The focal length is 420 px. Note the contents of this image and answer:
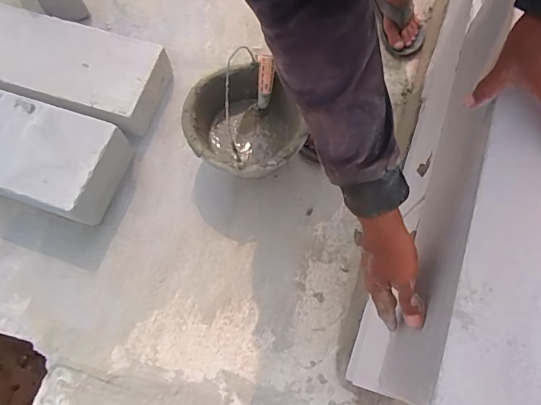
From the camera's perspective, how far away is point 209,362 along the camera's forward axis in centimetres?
82.6

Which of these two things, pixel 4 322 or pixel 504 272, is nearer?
pixel 504 272

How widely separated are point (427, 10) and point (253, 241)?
77.9cm

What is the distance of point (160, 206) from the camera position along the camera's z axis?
931 millimetres

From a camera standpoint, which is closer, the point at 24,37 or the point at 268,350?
the point at 268,350

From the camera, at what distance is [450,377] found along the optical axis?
1.175ft

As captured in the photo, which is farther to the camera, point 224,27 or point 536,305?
point 224,27

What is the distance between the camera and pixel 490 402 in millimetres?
351

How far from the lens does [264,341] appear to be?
832mm

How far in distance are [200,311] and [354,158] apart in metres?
0.58

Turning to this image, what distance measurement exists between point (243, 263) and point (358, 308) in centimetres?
25.5

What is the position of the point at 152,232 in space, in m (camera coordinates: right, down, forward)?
(-0.259, 0.067, 0.914)

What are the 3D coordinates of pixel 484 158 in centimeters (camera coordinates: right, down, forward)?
(22.0, -4.5, 42.7)

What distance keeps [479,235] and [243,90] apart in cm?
63.1

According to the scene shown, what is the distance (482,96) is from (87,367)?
0.84 m

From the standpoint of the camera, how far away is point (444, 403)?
352 mm

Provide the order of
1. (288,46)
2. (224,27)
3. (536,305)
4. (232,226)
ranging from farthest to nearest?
(224,27) → (232,226) → (536,305) → (288,46)

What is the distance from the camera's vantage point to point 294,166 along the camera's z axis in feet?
3.14

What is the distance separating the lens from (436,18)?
3.518 feet

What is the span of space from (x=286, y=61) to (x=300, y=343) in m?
0.63

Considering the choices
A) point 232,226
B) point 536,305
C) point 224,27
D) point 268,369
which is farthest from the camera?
point 224,27

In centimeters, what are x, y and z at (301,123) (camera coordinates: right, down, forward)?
(6.0, -15.4, 81.3)

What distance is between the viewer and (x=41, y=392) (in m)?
0.82
